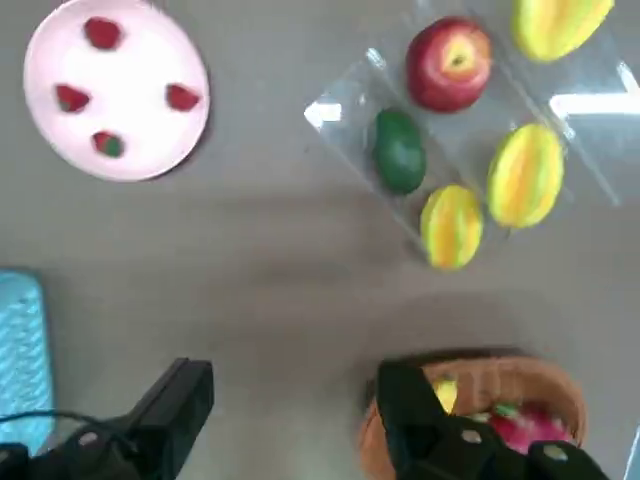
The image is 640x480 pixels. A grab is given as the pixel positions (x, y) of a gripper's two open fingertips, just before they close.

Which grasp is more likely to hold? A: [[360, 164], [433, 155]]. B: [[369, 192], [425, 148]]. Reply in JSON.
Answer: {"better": "A", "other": "blocked"}

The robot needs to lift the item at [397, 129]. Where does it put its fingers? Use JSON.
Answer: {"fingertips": [[364, 154], [428, 149]]}

